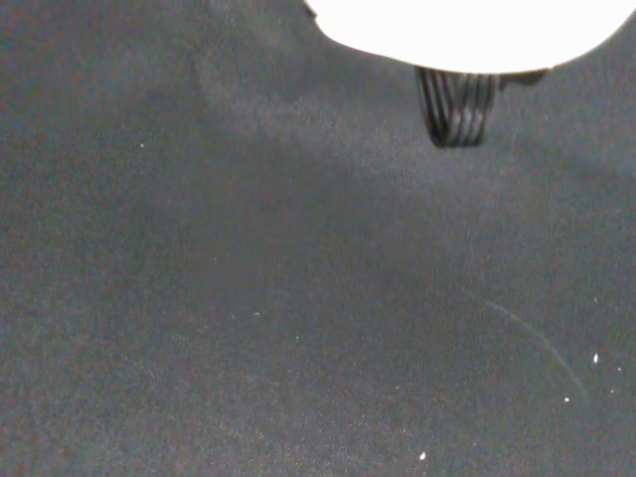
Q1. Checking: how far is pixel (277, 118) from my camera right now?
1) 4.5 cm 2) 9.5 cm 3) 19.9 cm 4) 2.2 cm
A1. 3

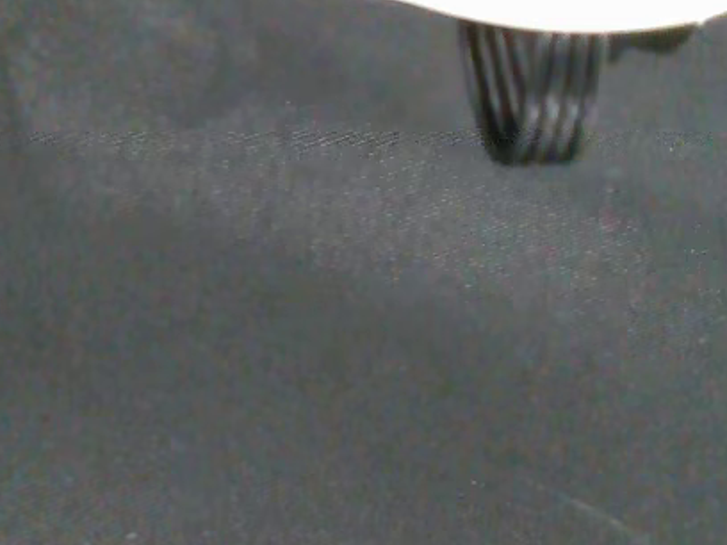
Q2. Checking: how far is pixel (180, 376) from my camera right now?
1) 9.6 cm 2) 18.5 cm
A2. 2

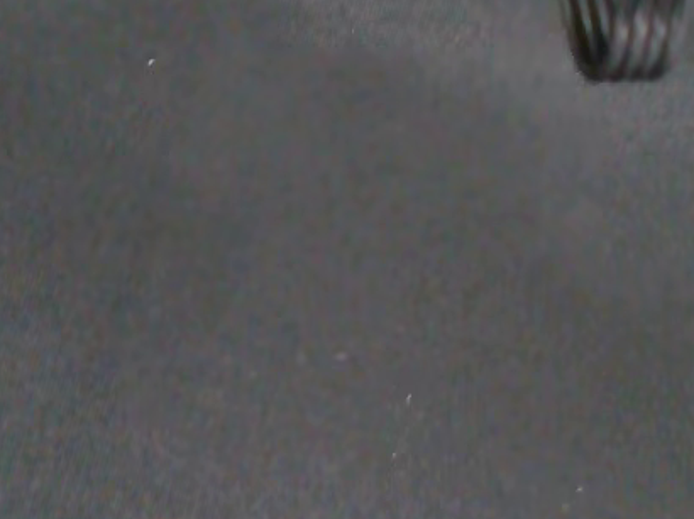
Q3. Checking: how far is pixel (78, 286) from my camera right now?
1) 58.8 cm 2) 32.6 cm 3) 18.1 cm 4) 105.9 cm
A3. 3

